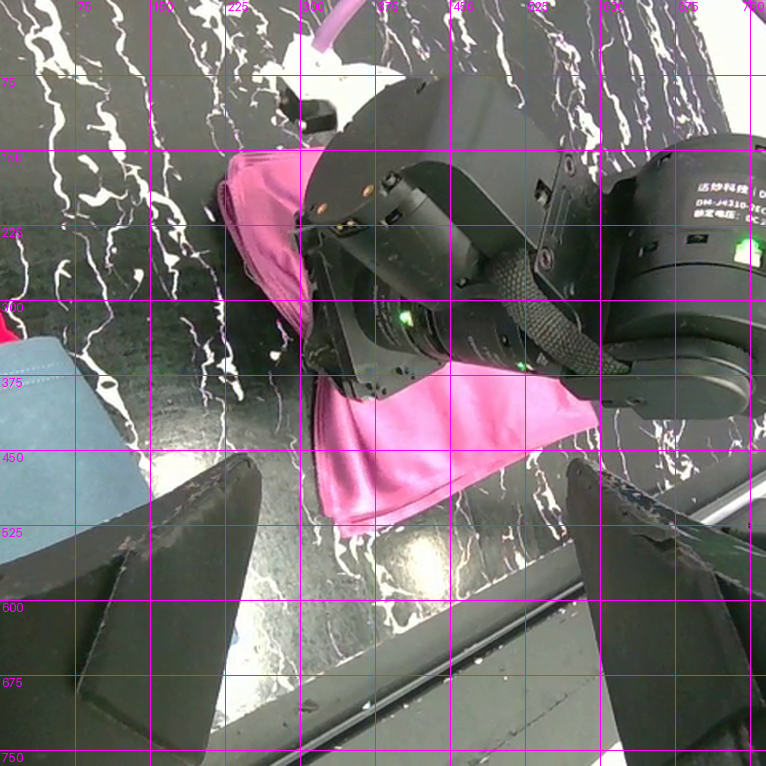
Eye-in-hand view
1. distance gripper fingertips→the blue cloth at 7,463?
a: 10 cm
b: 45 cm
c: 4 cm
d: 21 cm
d
